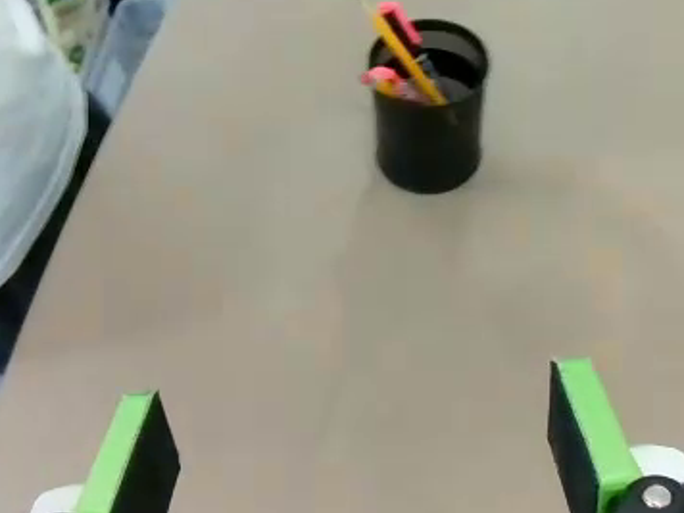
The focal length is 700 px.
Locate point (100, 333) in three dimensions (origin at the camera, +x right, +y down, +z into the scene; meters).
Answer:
(-0.176, 0.058, 0.488)

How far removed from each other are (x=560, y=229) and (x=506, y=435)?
158 millimetres

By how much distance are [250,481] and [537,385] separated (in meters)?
0.193

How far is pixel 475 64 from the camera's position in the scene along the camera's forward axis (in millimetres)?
476

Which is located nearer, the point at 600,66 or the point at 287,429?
the point at 287,429

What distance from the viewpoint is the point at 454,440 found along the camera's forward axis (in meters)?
0.425

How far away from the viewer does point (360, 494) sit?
0.415 metres

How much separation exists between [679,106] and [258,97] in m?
0.361

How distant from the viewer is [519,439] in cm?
42.0

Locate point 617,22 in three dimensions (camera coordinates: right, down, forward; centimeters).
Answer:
(25.7, -21.4, 58.6)

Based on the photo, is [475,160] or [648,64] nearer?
[475,160]

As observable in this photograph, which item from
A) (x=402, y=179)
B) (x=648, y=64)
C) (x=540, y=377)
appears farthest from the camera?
(x=648, y=64)

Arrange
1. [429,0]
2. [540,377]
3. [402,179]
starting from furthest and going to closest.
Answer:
[429,0] > [402,179] > [540,377]

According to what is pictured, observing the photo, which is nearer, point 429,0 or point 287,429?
point 287,429

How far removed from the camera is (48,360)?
48.1cm

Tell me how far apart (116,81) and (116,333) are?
1.548 metres

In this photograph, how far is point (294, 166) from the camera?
543 millimetres

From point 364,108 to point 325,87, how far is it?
43mm

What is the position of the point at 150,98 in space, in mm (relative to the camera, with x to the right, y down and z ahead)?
(-171, -139, 596)

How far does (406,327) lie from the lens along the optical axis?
0.467 metres

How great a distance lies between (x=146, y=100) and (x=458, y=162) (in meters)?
0.288

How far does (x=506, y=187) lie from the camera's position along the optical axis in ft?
1.681

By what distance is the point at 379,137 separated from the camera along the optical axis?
0.501 meters
